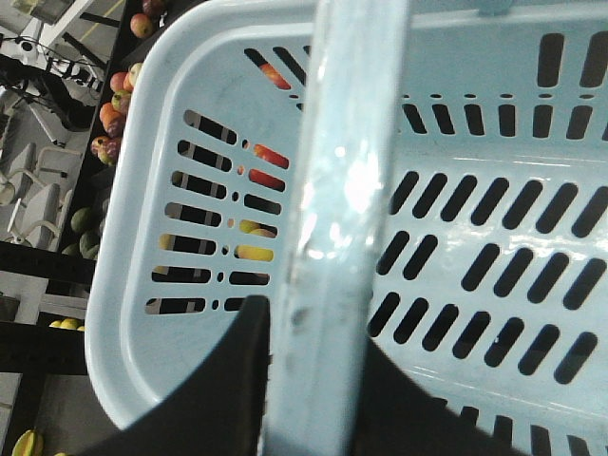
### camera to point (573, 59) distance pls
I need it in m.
0.188m

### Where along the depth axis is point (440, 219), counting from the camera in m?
0.306m

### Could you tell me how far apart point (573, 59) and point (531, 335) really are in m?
0.157m

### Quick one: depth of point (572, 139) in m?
0.259m

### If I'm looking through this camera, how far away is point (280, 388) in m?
0.076m

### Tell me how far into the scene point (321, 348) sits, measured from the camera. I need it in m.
0.075m

